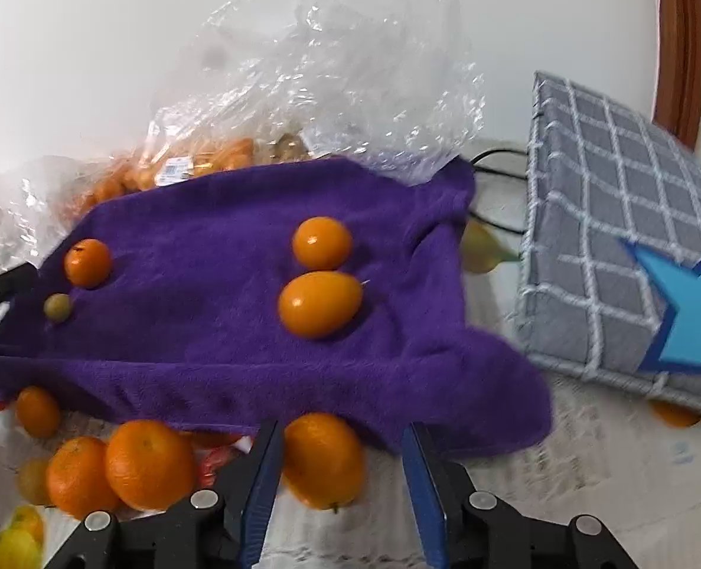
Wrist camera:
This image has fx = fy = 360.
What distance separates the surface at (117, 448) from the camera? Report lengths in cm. 11.2
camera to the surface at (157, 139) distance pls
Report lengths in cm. 38.9
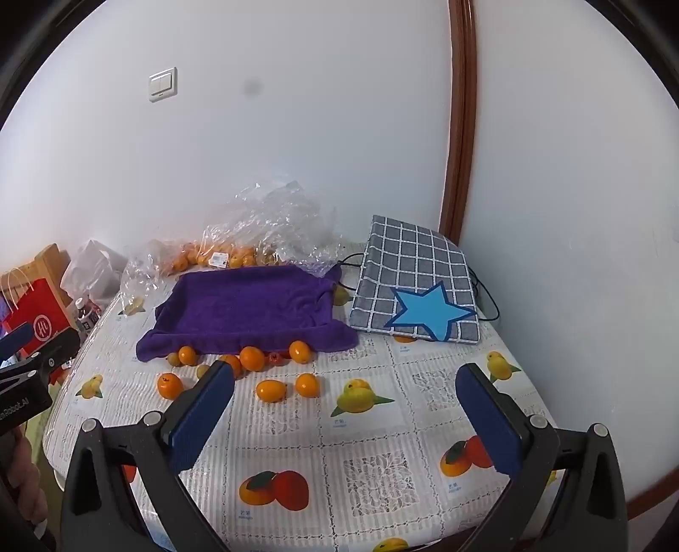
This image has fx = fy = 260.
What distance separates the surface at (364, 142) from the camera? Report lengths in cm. 61.1
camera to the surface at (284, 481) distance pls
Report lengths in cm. 24.1
